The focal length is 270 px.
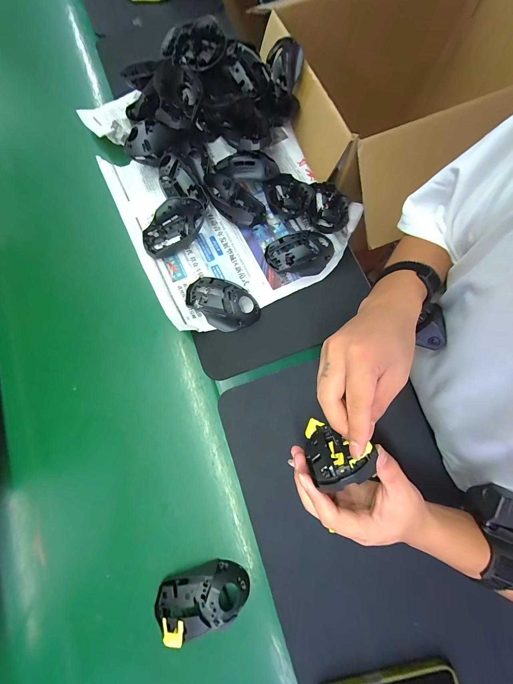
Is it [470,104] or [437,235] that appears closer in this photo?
[437,235]

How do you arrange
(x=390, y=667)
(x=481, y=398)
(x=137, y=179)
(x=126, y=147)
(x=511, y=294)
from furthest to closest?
(x=137, y=179)
(x=126, y=147)
(x=390, y=667)
(x=481, y=398)
(x=511, y=294)

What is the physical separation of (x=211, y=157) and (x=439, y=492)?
655 millimetres

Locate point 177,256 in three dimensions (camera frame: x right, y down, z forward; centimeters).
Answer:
(-13.2, -14.3, 45.2)

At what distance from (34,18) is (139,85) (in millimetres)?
1104

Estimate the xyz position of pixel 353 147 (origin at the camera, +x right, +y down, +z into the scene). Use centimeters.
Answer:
(16.4, -32.9, 45.5)

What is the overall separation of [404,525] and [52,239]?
2.140ft

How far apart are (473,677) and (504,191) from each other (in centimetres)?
54.0

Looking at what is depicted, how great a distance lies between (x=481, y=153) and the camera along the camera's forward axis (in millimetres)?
264

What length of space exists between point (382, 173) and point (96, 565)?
0.817 metres

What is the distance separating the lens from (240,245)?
46.1 cm

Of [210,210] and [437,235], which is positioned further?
[210,210]

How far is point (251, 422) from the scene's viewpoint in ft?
1.286

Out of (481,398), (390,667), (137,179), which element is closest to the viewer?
(481,398)

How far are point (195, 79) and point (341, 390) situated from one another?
56.0cm

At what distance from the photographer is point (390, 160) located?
517mm

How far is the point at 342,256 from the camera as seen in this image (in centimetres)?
43.6

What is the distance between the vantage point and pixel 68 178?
52.4 centimetres

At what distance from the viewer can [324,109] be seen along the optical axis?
1.585 ft

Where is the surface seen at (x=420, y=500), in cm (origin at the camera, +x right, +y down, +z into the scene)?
(15.2, 14.7, 25.0)

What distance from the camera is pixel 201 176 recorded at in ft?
1.459

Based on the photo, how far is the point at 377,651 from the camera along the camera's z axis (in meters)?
0.330

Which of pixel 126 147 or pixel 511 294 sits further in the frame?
pixel 126 147
